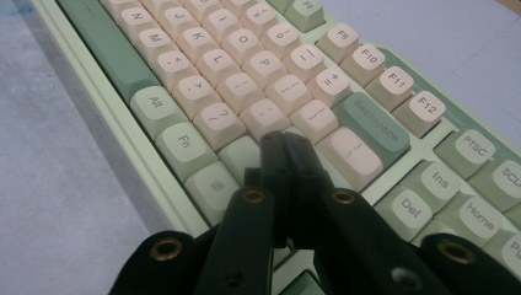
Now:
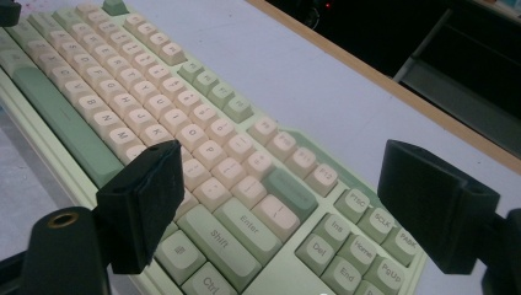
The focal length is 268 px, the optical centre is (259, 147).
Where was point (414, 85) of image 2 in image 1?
out of view
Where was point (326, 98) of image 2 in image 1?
[420, 17]
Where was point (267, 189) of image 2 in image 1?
[339, 120]
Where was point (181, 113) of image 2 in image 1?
[230, 15]
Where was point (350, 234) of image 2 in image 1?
[458, 192]
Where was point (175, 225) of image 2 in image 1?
[214, 155]
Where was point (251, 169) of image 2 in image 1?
[319, 90]
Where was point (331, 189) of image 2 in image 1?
[431, 128]
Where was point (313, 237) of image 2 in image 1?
[403, 191]
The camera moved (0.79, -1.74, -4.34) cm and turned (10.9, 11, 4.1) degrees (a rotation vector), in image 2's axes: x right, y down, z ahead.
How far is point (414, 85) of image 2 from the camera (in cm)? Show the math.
Same point in image 1: out of view, so can't triangulate
Depth by eye ≈ 148.6 cm
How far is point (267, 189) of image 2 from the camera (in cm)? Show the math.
Same point in image 1: (339, 120)
Lens distortion: small
Without the rotation = (339, 120) rotated by (-10.9, -11, -4.1) degrees = (285, 168)
Shift in y = 168 - 189 = -21 px
Pixels from centre = 168 - 147 = 21 px
Depth = (focal length × move down - pixels from centre × move ahead) / shift = (268 × (-1.74) - 21 × (-4.34)) / (-21) = (-466.32 - (-91.14)) / (-21) = -375.18 / (-21) = 17.9 cm
